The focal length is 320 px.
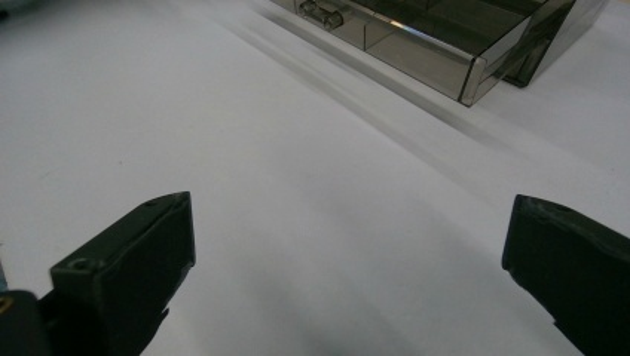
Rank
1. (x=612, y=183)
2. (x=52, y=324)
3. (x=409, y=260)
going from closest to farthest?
(x=52, y=324) < (x=409, y=260) < (x=612, y=183)

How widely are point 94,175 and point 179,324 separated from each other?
0.114m

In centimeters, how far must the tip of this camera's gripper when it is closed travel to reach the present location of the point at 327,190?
7.0

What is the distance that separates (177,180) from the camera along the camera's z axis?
0.192 m

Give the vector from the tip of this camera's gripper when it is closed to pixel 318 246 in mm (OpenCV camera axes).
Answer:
(-7, 28, 49)

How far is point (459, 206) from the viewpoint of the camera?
171 millimetres

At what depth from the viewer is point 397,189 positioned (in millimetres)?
180

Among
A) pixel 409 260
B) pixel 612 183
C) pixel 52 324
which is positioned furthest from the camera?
pixel 612 183

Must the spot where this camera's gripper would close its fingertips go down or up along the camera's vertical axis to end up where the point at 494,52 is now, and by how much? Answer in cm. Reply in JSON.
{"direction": "up", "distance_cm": 7.3}

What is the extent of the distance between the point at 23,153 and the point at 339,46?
9.49 inches

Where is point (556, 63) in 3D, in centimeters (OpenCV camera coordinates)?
(18.6, -8.8, 24.7)

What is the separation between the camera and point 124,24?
31.3cm

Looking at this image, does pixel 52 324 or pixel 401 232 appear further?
pixel 401 232

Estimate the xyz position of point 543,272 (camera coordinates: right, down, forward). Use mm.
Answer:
(51, 21, 72)

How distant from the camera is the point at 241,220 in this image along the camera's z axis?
173 mm

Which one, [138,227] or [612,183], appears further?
[612,183]

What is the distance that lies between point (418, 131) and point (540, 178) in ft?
0.238

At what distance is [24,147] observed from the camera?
0.709ft

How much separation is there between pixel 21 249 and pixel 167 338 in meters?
0.101

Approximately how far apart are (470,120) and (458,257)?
10.0cm

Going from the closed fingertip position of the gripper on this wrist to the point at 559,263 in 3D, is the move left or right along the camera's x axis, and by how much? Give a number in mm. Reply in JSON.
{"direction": "right", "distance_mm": 43}

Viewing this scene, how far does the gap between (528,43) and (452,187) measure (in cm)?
11.3

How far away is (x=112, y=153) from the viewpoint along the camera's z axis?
0.208m

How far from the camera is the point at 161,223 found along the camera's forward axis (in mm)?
72

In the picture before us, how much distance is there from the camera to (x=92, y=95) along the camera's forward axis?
247mm

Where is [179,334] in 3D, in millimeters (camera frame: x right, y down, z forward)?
(-59, 69, 140)
